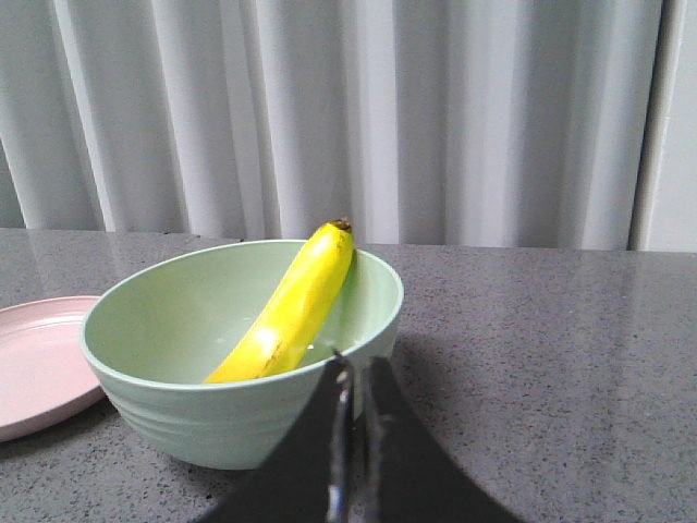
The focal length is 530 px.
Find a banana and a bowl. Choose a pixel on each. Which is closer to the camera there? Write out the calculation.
Banana: pixel (274, 343), depth ≈ 34.7 cm
Bowl: pixel (163, 327), depth ≈ 38.6 cm
Compare the depths: 34.7 < 38.6
Closer to the camera: banana
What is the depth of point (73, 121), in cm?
78.9
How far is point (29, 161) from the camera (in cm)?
80.7
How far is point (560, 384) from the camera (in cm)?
39.5
